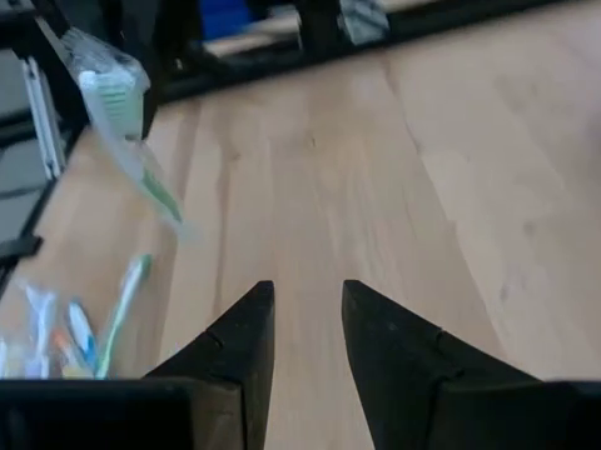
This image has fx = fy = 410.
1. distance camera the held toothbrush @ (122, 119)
158 millimeters.
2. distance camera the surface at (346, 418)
246 millimeters.
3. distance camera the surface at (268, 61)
530 millimeters.
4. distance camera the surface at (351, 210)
356 millimeters.
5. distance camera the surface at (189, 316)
315 millimeters.
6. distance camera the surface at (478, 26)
512 millimeters.
